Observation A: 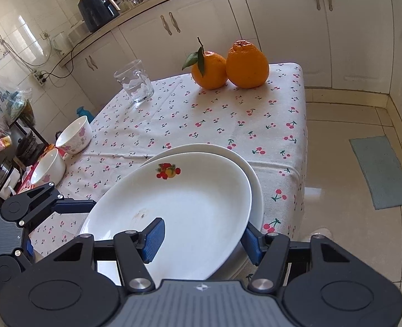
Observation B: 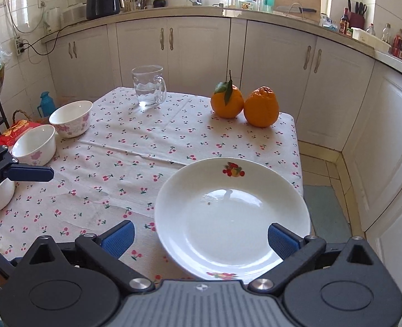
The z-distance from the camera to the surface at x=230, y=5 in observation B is 46.2 inches.
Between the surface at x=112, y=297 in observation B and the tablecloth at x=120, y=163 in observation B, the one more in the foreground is the surface at x=112, y=297 in observation B.
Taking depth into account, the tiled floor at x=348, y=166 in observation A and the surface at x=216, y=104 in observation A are 28.5 inches apart.
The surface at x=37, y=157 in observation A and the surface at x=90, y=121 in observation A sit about 23.1 inches from each other.
